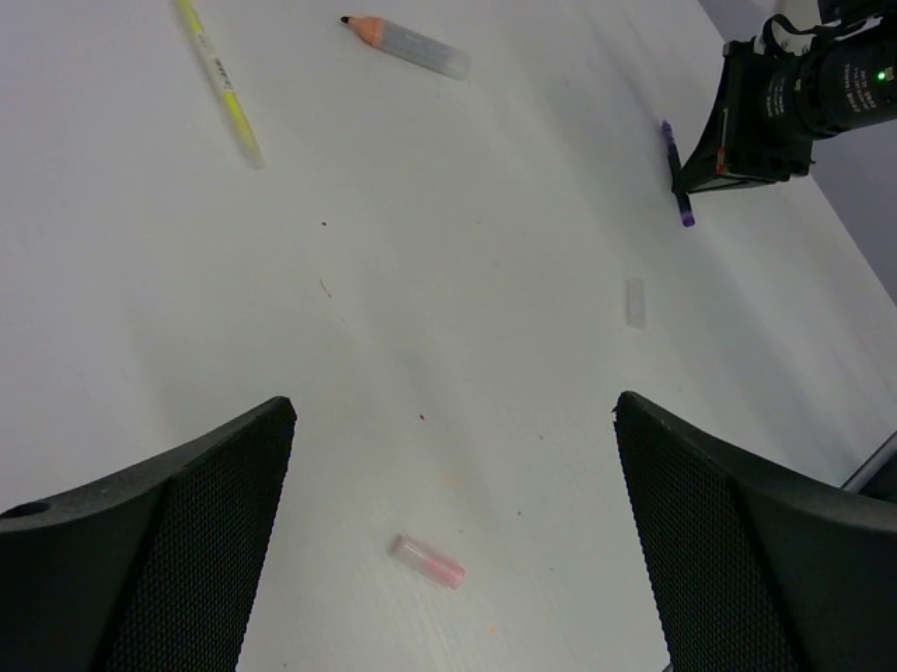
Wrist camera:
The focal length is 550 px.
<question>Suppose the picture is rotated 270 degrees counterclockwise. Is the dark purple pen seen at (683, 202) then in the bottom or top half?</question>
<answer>Bottom</answer>
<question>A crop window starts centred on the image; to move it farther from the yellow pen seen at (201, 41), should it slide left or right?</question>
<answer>Right</answer>
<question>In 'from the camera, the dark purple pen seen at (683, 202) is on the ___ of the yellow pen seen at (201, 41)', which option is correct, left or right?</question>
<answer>Right</answer>
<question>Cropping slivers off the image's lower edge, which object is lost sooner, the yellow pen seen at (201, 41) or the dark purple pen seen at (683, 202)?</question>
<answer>The dark purple pen</answer>
